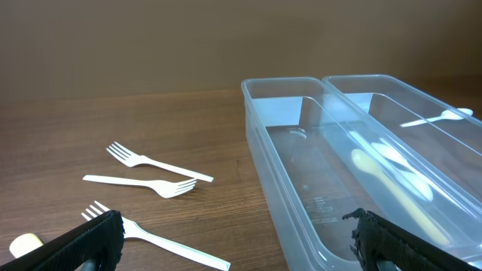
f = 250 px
<question>Compute the lateral displacement of the white spoon at (x=447, y=115) from the center of the fingertips. In inches, please.</question>
<answer>right by 10.9</answer>
